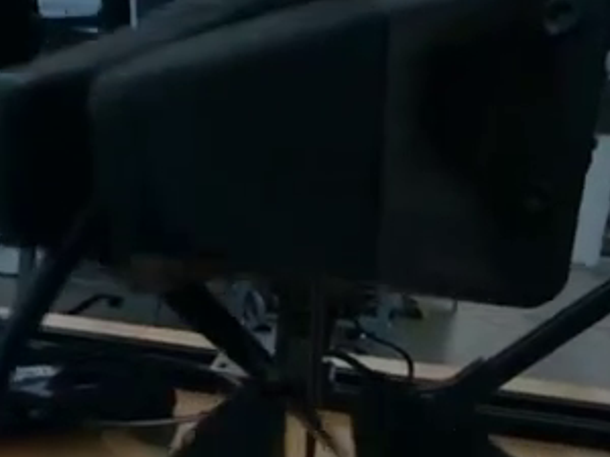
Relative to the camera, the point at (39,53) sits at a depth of 157mm.
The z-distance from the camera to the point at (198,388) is 588mm.
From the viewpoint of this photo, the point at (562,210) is 101mm away.
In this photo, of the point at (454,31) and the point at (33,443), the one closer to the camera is the point at (454,31).
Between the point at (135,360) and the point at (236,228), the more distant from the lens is the point at (135,360).
